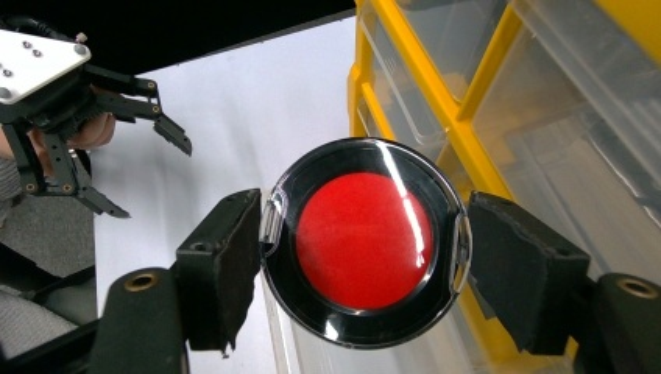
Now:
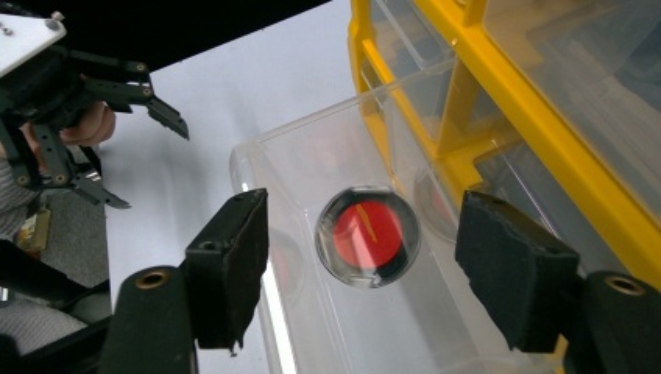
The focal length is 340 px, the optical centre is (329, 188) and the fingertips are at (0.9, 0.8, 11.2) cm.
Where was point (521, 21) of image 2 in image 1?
[501, 123]
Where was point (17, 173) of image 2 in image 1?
[26, 181]
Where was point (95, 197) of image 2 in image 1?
[98, 206]
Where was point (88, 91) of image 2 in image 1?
[98, 104]
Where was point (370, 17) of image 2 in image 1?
[371, 66]
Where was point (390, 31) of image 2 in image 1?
[385, 80]
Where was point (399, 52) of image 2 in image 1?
[393, 98]
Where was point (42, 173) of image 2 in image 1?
[48, 180]
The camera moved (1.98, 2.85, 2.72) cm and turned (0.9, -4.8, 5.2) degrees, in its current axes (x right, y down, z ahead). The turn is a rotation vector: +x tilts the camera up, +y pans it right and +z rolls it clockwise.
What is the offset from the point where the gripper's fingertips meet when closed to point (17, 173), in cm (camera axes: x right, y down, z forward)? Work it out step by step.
Same point in image 1: (26, 181)
Lens distortion: small
With the camera's turn undone = (26, 181) rotated by (-0.9, 4.8, -5.2) degrees = (74, 211)
Disparity in x = 74 − 17 = 57 px
Pixels from centre = 74 − 329 = -255 px
Depth = (focal length × move right − pixels from centre × move ahead) ÷ disparity = (340 × 1.98 − (-255) × 2.72) ÷ 57 = (673.2 − (-693.6)) ÷ 57 = 1366.8 ÷ 57 = 24.0 cm
Right of the camera ≈ -22.2 cm
Down from the camera ≈ -1.0 cm
From the fingertips = (right, down, depth) − fingertips = (-22.2, -1.0, 24.0) − (0.9, 0.8, 11.2) = (-23.1, -1.8, 12.8) cm
Would closing now pinch that exact spot? no
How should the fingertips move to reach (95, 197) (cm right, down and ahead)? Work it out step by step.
Same point in image 1: (98, 206)
Lens distortion: small
With the camera's turn undone = (98, 206) rotated by (-0.9, 4.8, -5.2) degrees = (140, 229)
Disparity in x = 140 − 95 = 45 px
Pixels from centre = 140 − 329 = -189 px
Depth = (focal length × move right − pixels from centre × move ahead) ÷ disparity = (340 × 1.98 − (-189) × 2.72) ÷ 45 = (673.2 − (-514.08)) ÷ 45 = 1187.28 ÷ 45 = 26.4 cm
Right of the camera = (x − centre x) × depth ÷ focal length = (95 − 329) × 26.4 ÷ 340 = -18.2 cm
Down from the camera = (y − centre y) × depth ÷ focal length = (197 − 188) × 26.4 ÷ 340 = 0.7 cm
From the fingertips = (right, down, depth) − fingertips = (-18.2, 0.7, 26.4) − (0.9, 0.8, 11.2) = (-19.1, -0.1, 15.2) cm
Would closing now pinch that exact spot? no
